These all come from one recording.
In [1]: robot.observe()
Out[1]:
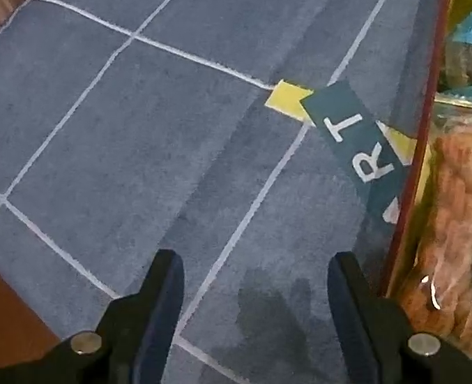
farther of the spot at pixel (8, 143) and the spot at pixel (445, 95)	the spot at pixel (8, 143)
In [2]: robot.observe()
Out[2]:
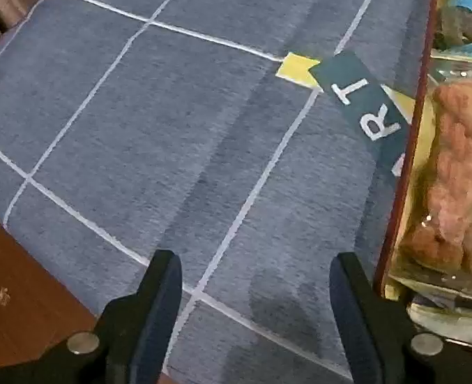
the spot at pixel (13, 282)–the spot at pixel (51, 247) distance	725 mm
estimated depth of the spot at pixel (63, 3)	297 mm
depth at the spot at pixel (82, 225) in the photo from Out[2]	216 mm
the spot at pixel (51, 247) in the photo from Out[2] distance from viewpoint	216 mm
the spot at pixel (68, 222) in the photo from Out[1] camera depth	208 mm
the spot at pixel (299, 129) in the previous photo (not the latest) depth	203 mm
